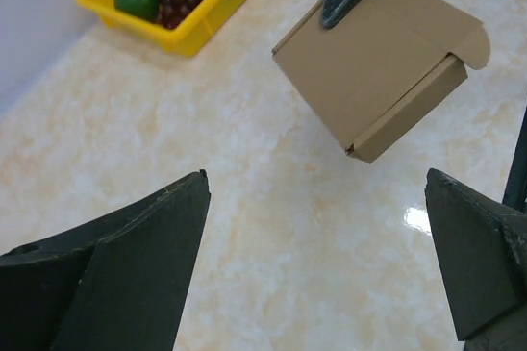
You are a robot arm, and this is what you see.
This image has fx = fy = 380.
Going 10 inches along the direction the fingers point: short of the plain brown cardboard box at [370, 74] still? Answer yes or no. Answer: No.
The plain brown cardboard box at [370, 74], relative to the gripper: left side or right side? Tell me briefly. Answer: Going by the photo, right.
